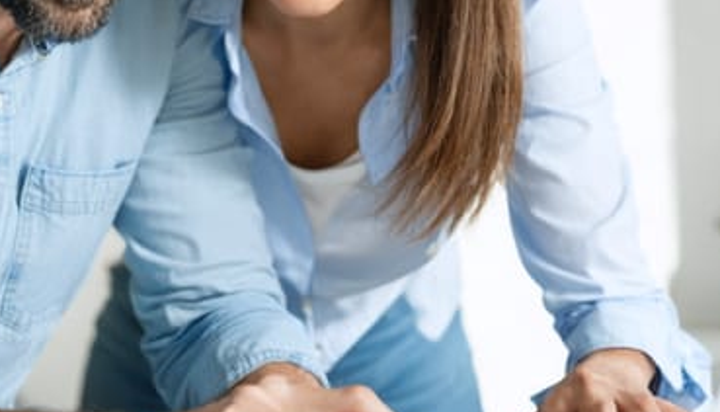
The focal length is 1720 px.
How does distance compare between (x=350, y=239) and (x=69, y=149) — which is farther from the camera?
(x=350, y=239)

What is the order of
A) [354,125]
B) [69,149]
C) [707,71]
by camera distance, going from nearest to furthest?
[69,149] → [354,125] → [707,71]

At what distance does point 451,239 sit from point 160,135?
50 cm

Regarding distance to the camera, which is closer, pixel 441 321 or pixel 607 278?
pixel 607 278

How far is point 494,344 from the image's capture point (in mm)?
3794

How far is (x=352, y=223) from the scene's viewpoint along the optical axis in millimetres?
1736

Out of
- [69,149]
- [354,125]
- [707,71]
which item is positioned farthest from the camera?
[707,71]

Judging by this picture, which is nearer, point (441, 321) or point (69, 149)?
point (69, 149)

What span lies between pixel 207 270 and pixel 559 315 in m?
0.37

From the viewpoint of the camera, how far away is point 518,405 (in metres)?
3.71

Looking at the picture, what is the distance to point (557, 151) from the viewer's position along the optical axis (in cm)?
160

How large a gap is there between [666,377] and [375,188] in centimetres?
35

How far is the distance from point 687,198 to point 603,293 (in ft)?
7.93

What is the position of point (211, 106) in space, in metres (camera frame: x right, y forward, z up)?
(-0.13, 1.53, 0.09)

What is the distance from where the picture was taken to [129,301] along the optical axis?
6.41ft

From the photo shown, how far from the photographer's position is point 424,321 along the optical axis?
2.01 metres

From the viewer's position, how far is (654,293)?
160 centimetres

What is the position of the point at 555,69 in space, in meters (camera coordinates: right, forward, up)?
(0.18, 1.61, 0.13)

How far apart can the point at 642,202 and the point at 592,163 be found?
233 cm

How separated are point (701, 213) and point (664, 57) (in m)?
0.36

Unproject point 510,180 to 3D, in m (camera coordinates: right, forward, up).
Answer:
(0.14, 1.66, 0.02)

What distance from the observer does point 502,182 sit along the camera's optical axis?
1.67 m

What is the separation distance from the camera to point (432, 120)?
159cm
